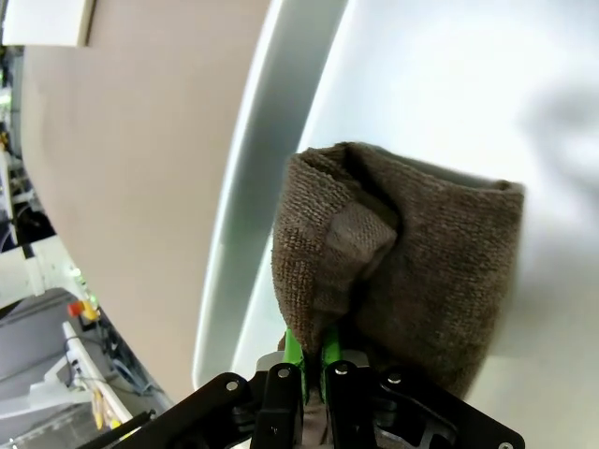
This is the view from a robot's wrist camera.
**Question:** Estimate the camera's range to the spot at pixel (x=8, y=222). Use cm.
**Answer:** 157.1

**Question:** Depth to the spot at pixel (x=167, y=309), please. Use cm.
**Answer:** 27.3

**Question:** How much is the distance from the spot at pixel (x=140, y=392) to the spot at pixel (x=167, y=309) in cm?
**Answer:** 67.9

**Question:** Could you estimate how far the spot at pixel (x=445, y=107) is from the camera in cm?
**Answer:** 10.7

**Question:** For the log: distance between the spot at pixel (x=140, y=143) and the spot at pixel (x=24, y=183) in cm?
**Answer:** 215.7

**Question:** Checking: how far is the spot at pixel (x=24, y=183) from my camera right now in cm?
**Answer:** 164.6

